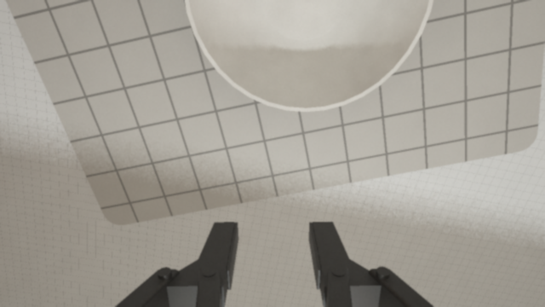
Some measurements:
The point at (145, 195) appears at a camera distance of 35 cm.
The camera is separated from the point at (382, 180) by 34 cm.
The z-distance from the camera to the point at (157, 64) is 30 cm.
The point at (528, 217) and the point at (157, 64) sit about 40 cm from each other.
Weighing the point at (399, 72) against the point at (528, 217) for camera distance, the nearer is the point at (399, 72).
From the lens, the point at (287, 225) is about 36 cm away.
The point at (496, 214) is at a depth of 36 cm.
